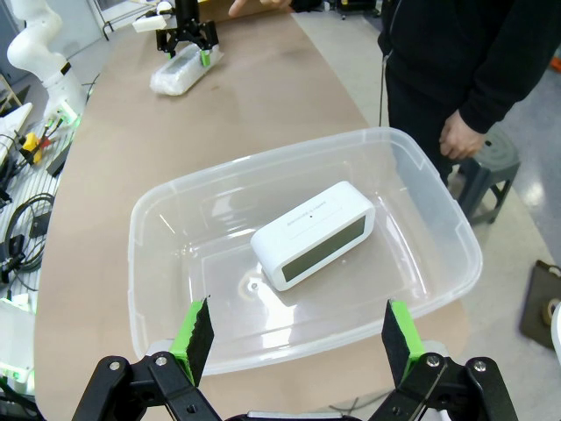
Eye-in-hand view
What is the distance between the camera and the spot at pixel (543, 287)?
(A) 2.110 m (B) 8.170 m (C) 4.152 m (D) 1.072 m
D
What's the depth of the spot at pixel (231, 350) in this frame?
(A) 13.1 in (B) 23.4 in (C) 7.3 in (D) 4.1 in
A
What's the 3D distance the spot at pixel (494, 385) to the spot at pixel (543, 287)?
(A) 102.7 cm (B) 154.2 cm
B
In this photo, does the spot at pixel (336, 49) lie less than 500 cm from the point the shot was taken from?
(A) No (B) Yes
B
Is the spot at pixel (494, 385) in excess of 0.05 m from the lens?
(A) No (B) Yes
B
